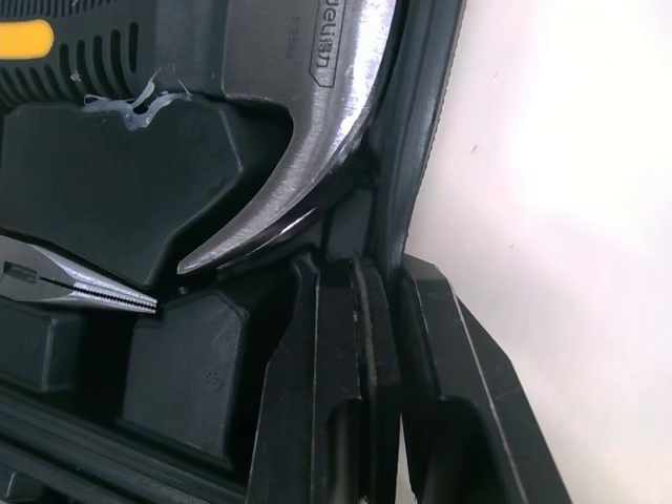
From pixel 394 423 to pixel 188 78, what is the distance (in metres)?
0.087

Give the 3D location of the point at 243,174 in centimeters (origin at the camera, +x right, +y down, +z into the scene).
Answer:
(-2.0, -1.7, 9.0)

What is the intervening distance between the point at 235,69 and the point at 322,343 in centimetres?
6.6

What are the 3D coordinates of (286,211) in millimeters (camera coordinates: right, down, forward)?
(-10, -9, 88)

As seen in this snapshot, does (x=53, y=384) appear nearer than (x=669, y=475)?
No

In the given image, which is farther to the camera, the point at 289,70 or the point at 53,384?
the point at 53,384

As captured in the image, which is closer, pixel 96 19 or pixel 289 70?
pixel 289 70

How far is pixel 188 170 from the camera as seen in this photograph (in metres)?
0.094

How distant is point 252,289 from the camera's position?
97mm

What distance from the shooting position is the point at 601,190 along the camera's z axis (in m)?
0.096

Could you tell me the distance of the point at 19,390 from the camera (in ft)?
0.356

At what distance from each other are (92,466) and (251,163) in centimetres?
8.1

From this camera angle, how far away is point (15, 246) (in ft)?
0.361

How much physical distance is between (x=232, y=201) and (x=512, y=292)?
0.070 metres

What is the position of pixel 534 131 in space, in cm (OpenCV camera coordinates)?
(5.0, -3.0, 10.1)

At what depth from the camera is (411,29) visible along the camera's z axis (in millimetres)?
82

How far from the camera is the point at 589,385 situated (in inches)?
3.67

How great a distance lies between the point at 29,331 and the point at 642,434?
0.152 meters

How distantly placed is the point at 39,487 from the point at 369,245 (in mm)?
111

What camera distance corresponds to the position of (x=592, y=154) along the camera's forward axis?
0.318 ft

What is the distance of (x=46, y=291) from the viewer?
0.350ft
